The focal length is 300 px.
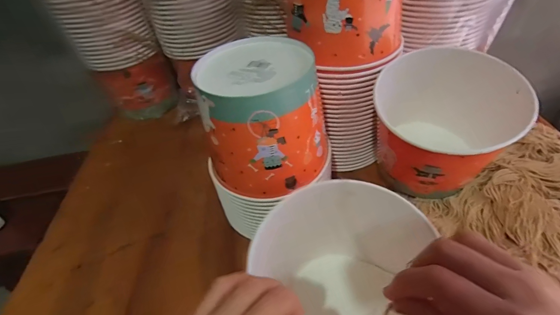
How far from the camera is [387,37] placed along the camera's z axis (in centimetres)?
37.9

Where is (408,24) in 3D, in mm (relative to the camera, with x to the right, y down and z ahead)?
(193, -200, 453)

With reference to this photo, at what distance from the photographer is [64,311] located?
378 mm

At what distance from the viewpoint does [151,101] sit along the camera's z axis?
0.646 m

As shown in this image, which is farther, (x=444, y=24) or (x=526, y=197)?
(x=444, y=24)

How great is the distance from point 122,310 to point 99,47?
442 mm

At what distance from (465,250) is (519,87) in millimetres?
257

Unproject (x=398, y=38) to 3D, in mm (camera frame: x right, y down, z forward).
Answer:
(159, -159, 402)

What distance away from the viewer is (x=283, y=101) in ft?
0.979

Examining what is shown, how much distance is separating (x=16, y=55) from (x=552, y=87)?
2099 millimetres

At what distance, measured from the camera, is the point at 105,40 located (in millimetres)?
542

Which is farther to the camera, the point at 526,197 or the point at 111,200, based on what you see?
the point at 111,200

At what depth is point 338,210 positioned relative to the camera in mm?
337

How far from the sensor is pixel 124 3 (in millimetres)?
515

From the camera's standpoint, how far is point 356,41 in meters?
0.358

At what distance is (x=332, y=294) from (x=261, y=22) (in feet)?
1.494

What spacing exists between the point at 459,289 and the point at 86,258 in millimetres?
466

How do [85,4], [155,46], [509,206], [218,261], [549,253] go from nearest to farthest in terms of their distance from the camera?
1. [549,253]
2. [509,206]
3. [218,261]
4. [85,4]
5. [155,46]

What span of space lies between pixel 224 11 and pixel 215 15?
2.1 centimetres

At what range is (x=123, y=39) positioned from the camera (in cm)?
54.7

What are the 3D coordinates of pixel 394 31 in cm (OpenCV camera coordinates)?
(14.6, -16.2, 38.4)

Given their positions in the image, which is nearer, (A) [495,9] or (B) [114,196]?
(A) [495,9]

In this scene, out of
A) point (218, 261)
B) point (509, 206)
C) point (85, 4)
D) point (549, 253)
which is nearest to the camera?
point (549, 253)
